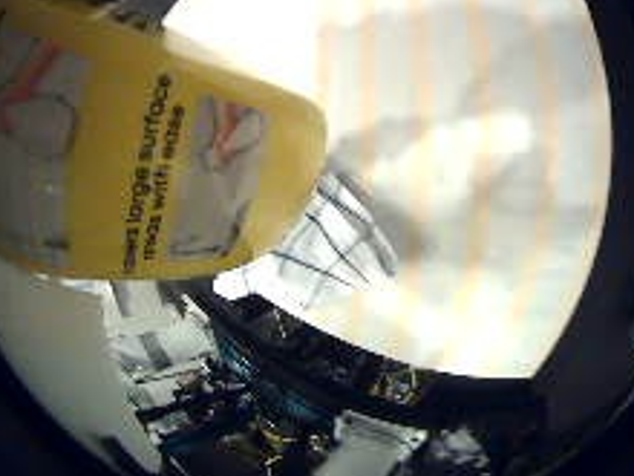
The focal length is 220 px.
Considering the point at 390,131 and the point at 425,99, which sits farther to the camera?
the point at 390,131

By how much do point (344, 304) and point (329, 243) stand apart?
119 mm

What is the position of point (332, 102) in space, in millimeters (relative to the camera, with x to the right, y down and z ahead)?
(19, -170, 241)

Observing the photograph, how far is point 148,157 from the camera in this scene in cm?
7.0

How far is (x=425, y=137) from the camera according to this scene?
0.196 meters

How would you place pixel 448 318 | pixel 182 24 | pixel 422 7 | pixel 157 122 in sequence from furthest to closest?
pixel 182 24 > pixel 448 318 > pixel 422 7 > pixel 157 122

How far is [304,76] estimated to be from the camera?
0.253 metres

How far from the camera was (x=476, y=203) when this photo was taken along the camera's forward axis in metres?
0.190

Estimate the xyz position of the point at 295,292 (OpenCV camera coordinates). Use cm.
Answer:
(-2.8, 7.2, 30.2)

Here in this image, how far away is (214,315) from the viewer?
52.9cm

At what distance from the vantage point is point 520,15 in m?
0.081

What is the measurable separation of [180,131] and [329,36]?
10.89 inches

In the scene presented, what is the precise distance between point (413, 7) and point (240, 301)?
63.8cm

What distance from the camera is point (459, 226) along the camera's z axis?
0.208 meters

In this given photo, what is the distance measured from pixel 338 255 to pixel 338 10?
0.333 m

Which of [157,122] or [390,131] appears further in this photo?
[390,131]

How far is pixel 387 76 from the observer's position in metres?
0.191

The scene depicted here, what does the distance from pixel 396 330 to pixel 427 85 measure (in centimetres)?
30.7

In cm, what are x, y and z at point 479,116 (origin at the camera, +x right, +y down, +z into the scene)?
(16.3, -10.3, 15.7)

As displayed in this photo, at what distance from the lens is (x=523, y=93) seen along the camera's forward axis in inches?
4.84

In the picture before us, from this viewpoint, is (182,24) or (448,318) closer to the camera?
(448,318)

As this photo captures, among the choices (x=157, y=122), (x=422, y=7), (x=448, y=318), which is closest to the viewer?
(x=157, y=122)

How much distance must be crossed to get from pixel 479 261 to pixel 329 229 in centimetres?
16.7
